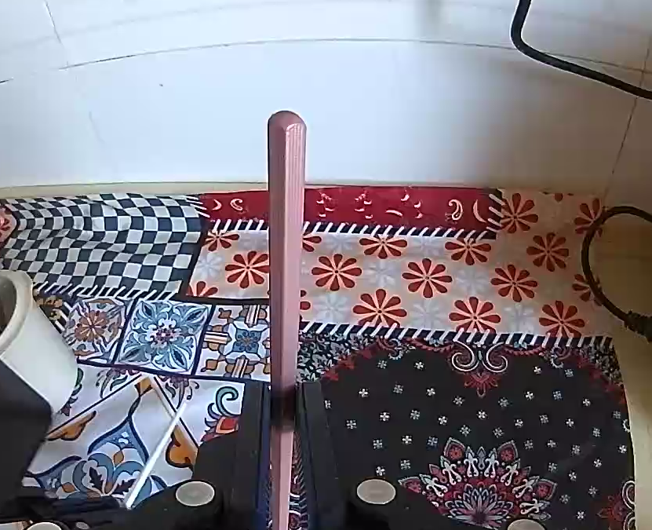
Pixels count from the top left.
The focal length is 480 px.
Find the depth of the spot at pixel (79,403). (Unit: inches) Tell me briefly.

Somewhere near 12.7 in.

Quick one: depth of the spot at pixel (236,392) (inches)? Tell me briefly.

12.8 in, roughly.

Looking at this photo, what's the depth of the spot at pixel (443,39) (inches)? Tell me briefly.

Approximately 11.5 in.

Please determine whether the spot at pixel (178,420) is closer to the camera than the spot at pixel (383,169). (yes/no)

yes

